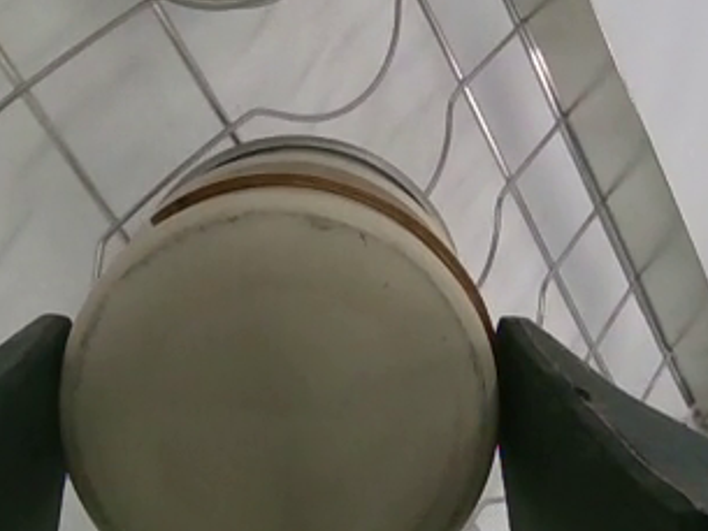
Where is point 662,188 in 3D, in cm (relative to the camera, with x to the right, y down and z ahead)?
(10.8, -2.7, 32.3)

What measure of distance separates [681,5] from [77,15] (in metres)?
0.330

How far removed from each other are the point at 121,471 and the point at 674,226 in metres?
0.256

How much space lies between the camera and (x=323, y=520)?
128mm

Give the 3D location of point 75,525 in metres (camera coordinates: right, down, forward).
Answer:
(-0.079, 0.074, 0.258)

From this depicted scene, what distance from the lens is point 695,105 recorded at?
0.475 metres

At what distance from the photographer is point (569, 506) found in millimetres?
106

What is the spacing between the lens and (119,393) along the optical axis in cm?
12.5

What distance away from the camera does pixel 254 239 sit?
0.402ft

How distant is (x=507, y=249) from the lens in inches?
14.63

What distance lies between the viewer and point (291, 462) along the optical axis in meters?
0.127

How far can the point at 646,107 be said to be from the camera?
17.54 inches

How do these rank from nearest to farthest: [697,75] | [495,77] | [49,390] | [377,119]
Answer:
[49,390] → [377,119] → [495,77] → [697,75]

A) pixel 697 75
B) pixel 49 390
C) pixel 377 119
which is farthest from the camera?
pixel 697 75

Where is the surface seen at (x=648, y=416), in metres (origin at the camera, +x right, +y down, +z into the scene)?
(0.033, 0.017, 0.104)

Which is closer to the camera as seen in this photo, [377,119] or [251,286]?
[251,286]

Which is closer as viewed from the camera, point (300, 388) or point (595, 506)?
point (595, 506)

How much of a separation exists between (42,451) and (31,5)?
0.542ft

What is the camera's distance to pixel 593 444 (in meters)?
0.098

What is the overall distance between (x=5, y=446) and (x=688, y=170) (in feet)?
1.416

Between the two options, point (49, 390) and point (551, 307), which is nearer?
point (49, 390)
